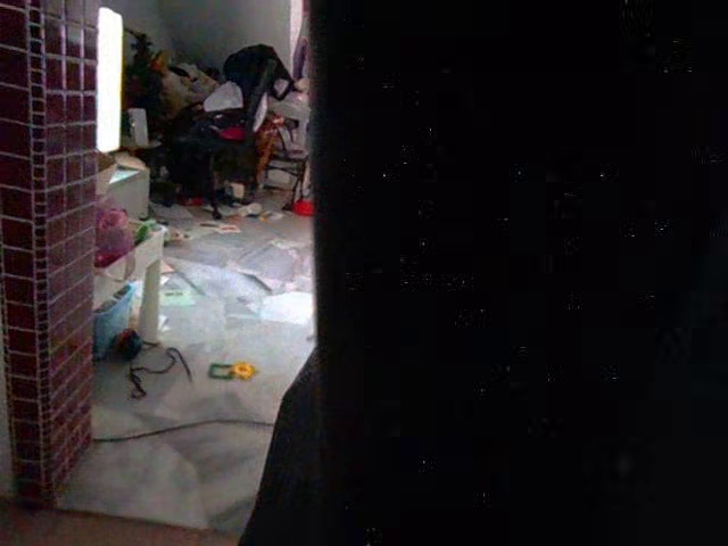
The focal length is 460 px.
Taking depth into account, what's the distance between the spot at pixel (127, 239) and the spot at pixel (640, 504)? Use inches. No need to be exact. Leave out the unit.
48
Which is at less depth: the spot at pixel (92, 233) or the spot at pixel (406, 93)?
spot at pixel (406, 93)
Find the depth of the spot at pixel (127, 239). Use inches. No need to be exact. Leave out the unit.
44
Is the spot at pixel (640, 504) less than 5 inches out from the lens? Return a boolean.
True
